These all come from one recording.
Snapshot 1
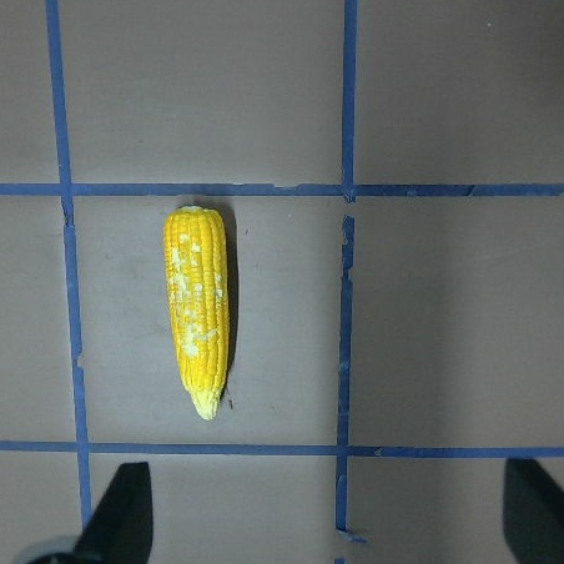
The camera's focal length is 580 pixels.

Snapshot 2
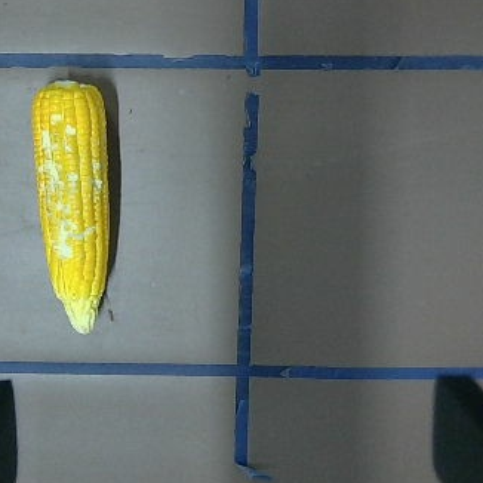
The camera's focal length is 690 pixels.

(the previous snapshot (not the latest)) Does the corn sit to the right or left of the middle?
left
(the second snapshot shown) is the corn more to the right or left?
left
